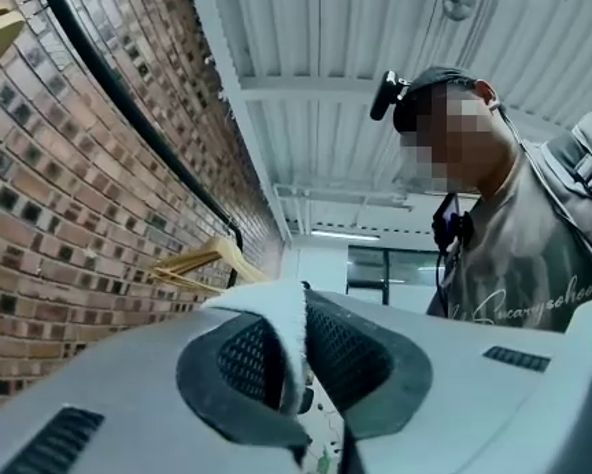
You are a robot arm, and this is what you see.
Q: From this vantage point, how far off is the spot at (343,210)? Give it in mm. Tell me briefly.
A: Measured from the camera, the spot at (343,210) is 3657 mm away.
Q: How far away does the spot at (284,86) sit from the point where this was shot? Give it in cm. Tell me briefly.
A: Seen from the camera, the spot at (284,86) lies at a depth of 131.4 cm.
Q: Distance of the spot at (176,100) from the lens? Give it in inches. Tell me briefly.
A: From where the picture was taken, the spot at (176,100) is about 28.3 in away.
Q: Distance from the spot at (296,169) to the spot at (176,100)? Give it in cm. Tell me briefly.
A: The distance separating the spot at (176,100) and the spot at (296,169) is roughly 200.1 cm.
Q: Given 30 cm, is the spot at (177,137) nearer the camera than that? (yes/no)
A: no
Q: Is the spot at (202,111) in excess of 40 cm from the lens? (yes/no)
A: yes
